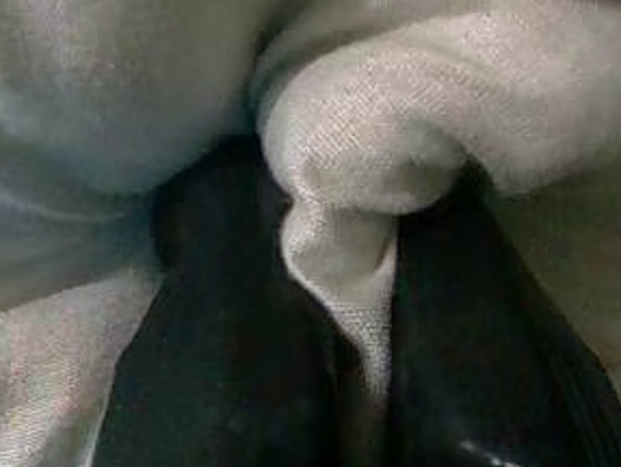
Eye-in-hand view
How far does the camera sit from the surface at x=587, y=264, in cm?
10.3 cm

Depth estimate for the surface at x=295, y=238, please. (Unit: cm)
6.8 cm

Distance from the surface at x=291, y=9 to the surface at x=455, y=323, in cm?
2.7 cm

I want to know how far the surface at x=587, y=264 is from the surface at x=295, y=238. (Unit: cm)
4.7 cm

How far from the camera would you say the surface at x=68, y=375 is, in cm?
9.1 cm

How far is the surface at x=472, y=130 located from the surface at x=68, y=375, in cm?
4.9 cm

Depth reading at the surface at x=583, y=381, in cm?
6.6 cm

